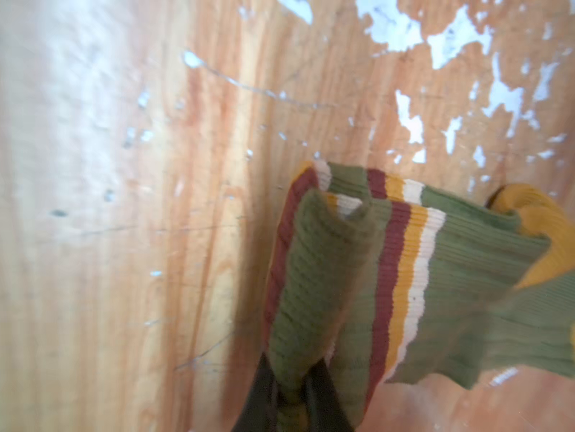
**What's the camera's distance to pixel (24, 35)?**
5.4 centimeters.

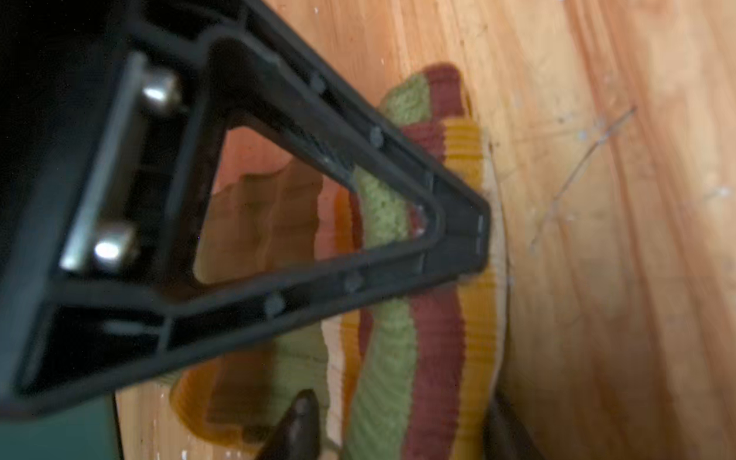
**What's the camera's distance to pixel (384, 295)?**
7.6 centimeters.

